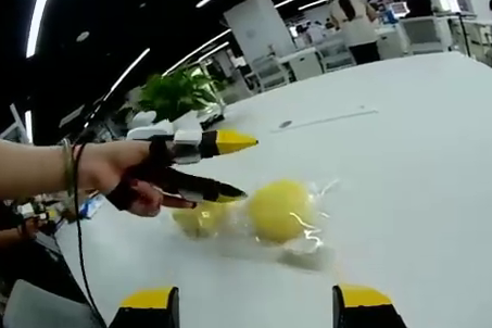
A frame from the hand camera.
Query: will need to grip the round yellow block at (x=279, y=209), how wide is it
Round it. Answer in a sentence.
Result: A gripper closing on the round yellow block at (x=279, y=209) needs an opening of about 7 cm.
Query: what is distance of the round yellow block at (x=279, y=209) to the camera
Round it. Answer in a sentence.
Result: The distance from the camera to the round yellow block at (x=279, y=209) is 26 cm.
